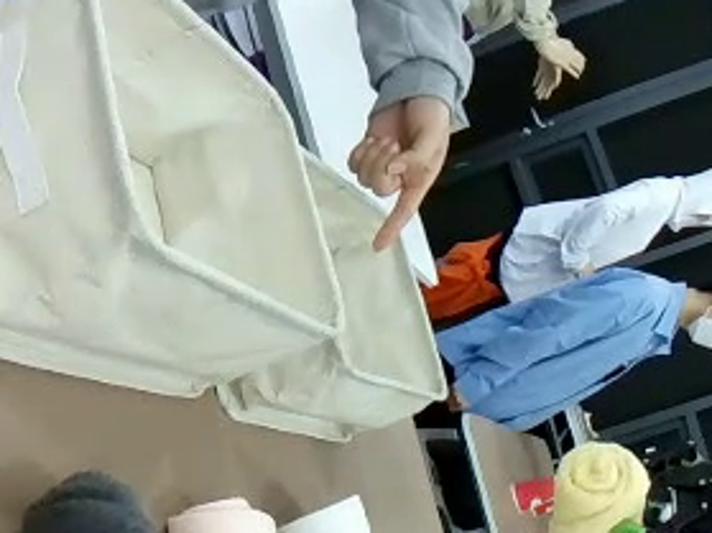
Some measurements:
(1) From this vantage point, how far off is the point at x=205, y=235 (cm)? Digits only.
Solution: 75
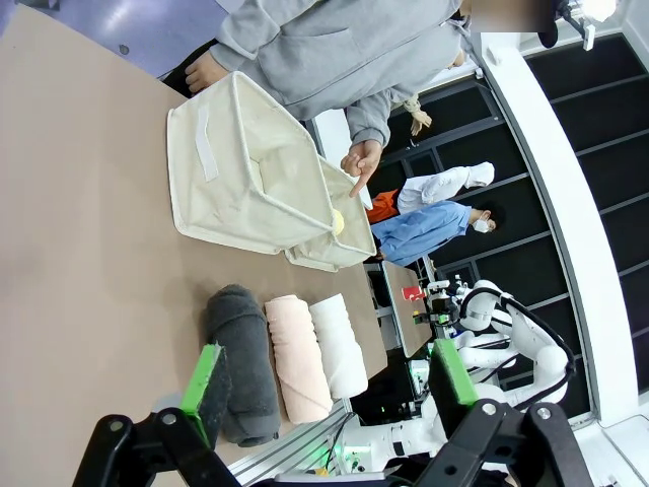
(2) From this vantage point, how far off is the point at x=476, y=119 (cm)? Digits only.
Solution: 377
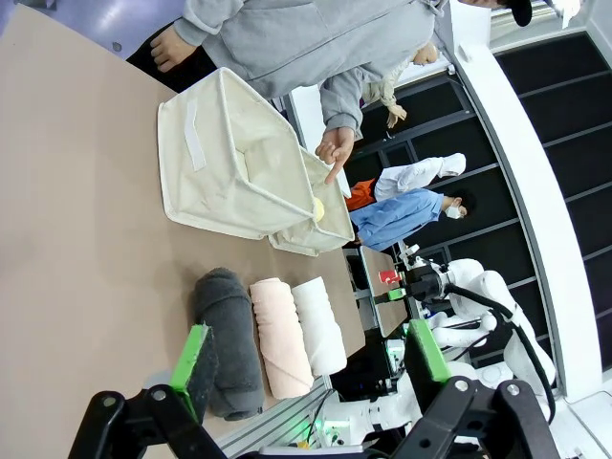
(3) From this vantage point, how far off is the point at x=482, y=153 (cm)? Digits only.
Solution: 364
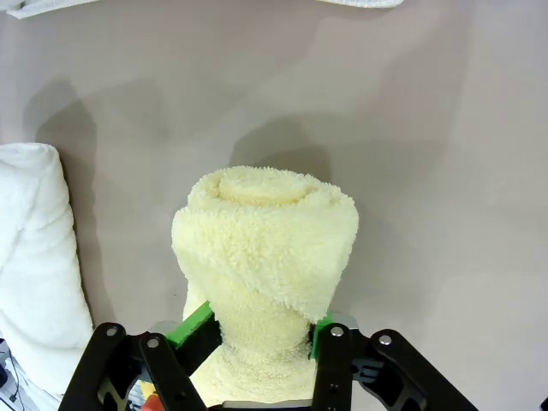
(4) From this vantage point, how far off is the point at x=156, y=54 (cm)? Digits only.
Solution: 14
